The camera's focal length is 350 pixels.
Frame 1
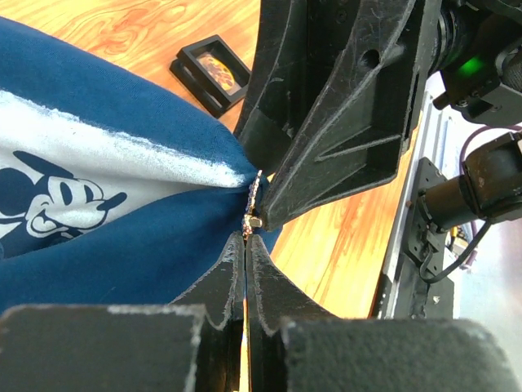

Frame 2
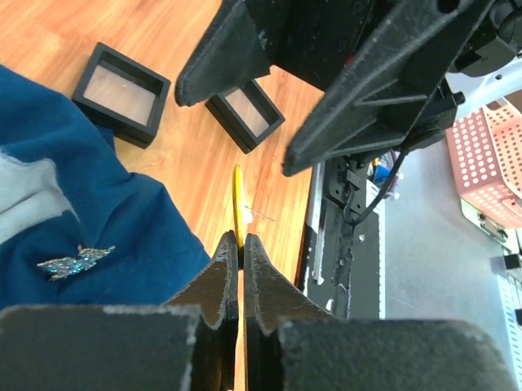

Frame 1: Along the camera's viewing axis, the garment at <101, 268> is 17.4 cm out.
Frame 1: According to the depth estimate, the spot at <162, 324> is 3.3 cm from the camera.
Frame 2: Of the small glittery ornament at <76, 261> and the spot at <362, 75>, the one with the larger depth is the small glittery ornament at <76, 261>.
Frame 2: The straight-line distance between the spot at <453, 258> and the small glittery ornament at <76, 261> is 58.2 cm.
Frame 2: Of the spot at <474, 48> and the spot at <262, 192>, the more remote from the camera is the spot at <262, 192>.
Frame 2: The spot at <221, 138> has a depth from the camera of 36.6 cm.
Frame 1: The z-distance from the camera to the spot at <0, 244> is 19.0 cm.
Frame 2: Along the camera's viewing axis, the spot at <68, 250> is 19.8 cm out.
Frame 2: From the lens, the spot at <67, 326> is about 3.2 cm away.
